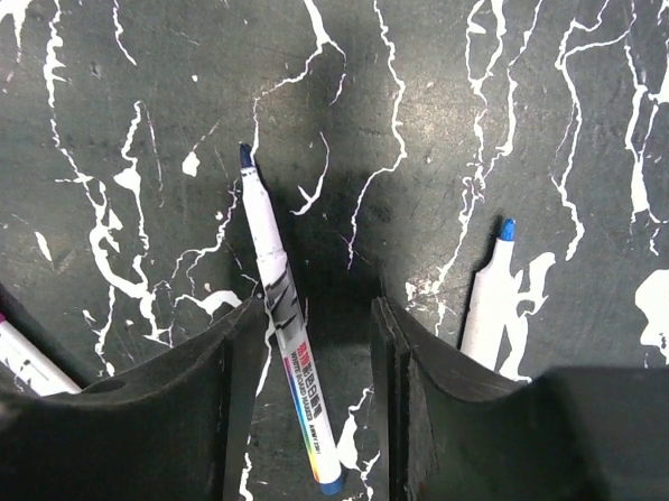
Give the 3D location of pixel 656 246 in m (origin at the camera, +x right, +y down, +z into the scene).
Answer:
(0.110, -0.002, 0.148)

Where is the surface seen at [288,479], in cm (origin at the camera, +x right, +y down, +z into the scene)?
(-1.9, 9.4, 18.0)

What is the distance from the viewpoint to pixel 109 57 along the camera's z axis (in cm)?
13.1

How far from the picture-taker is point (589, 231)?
0.147 meters

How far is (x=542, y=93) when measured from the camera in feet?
0.437

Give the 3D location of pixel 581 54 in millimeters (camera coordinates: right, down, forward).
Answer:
(74, -59, 130)

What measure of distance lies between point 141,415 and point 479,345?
12.4 centimetres

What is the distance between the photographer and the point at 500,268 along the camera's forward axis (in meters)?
0.144

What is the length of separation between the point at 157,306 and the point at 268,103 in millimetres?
80

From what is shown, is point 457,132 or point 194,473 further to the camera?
point 457,132

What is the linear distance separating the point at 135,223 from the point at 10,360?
0.067 m

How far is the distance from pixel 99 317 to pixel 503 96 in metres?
0.155

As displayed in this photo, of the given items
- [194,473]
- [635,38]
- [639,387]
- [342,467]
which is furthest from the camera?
[342,467]

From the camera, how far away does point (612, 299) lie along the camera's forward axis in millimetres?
154

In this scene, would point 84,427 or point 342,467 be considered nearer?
point 84,427

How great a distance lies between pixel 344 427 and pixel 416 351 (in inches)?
3.66

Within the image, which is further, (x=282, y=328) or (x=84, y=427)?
(x=282, y=328)

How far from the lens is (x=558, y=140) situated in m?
0.137

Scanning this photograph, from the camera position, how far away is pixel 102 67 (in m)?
0.132

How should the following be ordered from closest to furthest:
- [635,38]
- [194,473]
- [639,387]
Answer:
[639,387]
[194,473]
[635,38]

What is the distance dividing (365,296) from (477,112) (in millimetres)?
70

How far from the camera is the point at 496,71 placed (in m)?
0.131

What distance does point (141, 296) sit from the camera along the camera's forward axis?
0.508 ft
